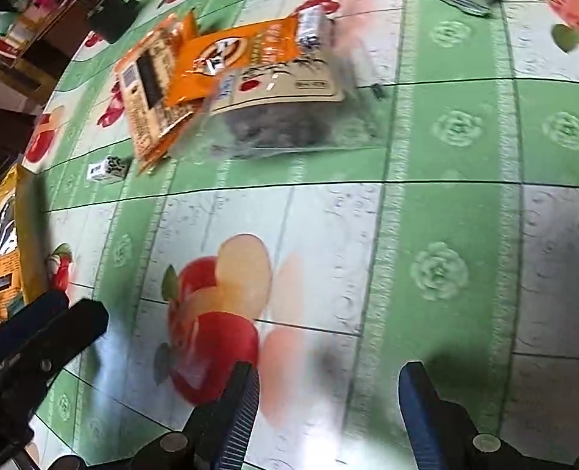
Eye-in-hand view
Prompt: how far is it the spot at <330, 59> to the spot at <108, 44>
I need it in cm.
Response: about 43.5 centimetres

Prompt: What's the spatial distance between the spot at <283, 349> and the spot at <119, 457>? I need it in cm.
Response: about 14.4 centimetres

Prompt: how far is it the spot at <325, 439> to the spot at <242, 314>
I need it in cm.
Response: about 7.1 centimetres

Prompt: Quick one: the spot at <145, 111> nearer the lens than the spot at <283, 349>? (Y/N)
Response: N

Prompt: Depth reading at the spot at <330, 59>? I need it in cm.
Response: about 17.4 centimetres

